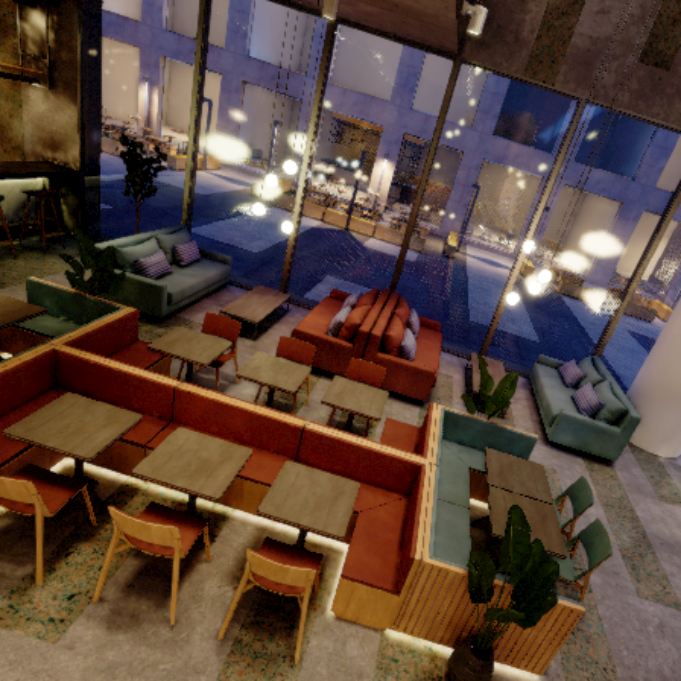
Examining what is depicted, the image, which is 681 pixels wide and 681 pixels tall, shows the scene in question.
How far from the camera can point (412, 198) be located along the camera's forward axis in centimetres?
3240

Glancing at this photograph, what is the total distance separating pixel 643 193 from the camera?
22.1 meters

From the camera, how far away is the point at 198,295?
8.43 m

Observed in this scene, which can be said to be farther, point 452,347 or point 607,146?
point 607,146

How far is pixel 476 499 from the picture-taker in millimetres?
5173

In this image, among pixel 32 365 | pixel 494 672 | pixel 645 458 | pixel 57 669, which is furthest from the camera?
pixel 645 458

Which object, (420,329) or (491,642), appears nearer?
(491,642)

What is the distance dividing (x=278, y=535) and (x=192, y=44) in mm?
26452

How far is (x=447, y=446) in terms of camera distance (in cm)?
533

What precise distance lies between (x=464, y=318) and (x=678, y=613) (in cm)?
929

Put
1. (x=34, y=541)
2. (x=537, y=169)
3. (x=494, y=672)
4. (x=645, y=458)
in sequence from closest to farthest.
(x=494, y=672)
(x=34, y=541)
(x=645, y=458)
(x=537, y=169)

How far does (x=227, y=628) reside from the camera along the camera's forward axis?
11.0ft

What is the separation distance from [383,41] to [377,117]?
9195 mm

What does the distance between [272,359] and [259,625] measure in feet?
9.31

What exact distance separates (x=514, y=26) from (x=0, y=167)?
318 inches

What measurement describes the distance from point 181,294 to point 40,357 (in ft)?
10.8

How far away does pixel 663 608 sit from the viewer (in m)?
4.26

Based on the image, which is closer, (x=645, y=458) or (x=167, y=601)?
(x=167, y=601)

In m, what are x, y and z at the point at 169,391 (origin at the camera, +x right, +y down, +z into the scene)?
(-1.52, 0.49, 4.59)

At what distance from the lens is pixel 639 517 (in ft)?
18.3

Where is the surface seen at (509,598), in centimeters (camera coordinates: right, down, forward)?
(120, 183, 317)

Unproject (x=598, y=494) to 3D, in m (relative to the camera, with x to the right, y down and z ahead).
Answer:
(3.38, 2.03, 5.85)

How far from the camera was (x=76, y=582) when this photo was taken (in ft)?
11.5
